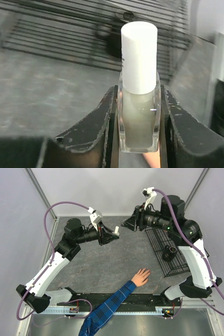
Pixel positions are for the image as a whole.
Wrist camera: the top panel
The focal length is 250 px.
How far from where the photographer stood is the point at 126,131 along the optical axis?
0.122 metres

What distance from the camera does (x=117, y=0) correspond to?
31.85 inches

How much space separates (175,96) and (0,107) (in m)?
0.404

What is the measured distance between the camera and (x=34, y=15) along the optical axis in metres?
0.721

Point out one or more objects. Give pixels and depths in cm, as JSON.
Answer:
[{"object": "white cap", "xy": [139, 56], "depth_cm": 10.5}, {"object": "polish bottle", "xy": [139, 124], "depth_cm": 11.9}]

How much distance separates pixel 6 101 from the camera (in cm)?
57.5

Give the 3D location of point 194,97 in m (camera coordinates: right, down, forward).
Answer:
(0.215, 0.035, 0.650)

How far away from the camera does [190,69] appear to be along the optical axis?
700 mm

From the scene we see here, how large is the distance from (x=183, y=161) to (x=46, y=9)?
0.702 m

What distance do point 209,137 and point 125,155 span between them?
47.7 centimetres

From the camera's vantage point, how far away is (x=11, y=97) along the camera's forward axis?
58.2 cm

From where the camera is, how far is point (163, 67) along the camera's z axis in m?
0.687

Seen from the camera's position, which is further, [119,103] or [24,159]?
[119,103]

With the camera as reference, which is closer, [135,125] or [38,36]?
[135,125]

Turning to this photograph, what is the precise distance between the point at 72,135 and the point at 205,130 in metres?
0.047

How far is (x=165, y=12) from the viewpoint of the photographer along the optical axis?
778mm

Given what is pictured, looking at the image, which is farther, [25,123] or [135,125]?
[25,123]

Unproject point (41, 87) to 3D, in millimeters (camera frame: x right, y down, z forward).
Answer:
(-158, 7, 604)
